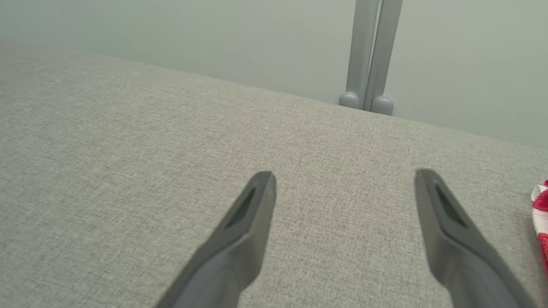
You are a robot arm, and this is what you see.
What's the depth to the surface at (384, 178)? About 230 mm.
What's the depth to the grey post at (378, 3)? About 502 mm.
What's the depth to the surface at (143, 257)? About 181 mm.
